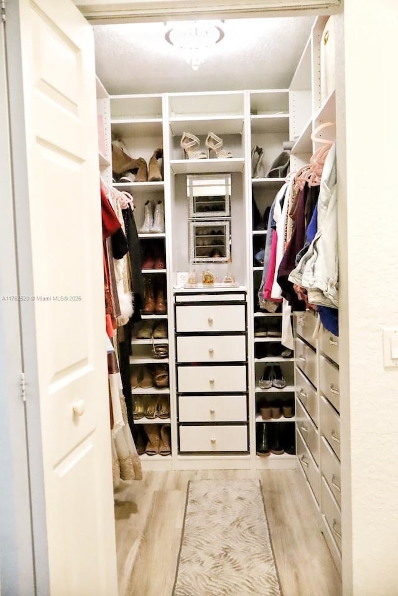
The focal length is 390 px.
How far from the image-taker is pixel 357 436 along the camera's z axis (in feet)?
3.74

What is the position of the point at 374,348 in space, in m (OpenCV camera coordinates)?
(0.50, 0.15, 1.12)

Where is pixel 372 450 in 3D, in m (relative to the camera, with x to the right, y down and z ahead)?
(0.51, 0.45, 1.14)

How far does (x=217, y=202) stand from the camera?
2.85 meters

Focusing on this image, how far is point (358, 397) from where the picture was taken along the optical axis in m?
1.13

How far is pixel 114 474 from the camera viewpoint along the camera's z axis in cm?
202

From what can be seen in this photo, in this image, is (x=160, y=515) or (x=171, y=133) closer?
(x=160, y=515)

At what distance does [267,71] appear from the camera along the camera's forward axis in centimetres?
243

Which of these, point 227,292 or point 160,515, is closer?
point 160,515

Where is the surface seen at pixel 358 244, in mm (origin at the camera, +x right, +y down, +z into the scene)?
(451, -150, 1104)

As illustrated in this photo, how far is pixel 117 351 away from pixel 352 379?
1487 millimetres

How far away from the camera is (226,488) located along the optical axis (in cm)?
237

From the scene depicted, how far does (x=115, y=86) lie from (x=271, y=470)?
2766 millimetres

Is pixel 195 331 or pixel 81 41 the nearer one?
pixel 81 41

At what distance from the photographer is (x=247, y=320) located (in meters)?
2.58

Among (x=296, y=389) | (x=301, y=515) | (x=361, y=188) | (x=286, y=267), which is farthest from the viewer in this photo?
(x=296, y=389)

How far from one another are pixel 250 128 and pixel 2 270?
2091 mm

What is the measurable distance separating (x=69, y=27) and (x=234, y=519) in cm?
220

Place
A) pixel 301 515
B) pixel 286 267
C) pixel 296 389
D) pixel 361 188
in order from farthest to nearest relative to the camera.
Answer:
pixel 296 389 → pixel 301 515 → pixel 286 267 → pixel 361 188

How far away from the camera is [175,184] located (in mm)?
2902

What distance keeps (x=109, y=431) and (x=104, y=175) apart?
1704mm

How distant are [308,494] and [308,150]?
80.7 inches

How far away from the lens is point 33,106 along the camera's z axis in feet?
3.03
